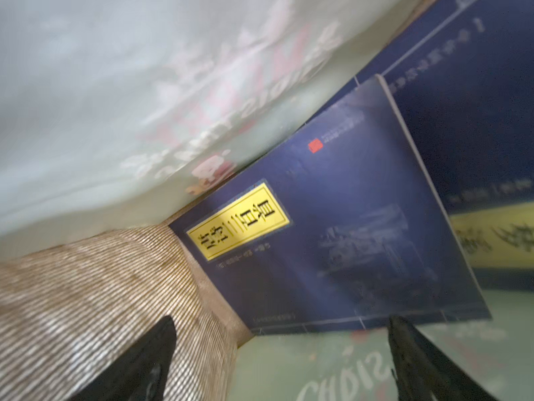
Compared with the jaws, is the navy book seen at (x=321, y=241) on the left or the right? Right, as far as I can tell.
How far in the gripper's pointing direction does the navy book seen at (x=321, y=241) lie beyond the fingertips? 5.4 cm along the approach axis.
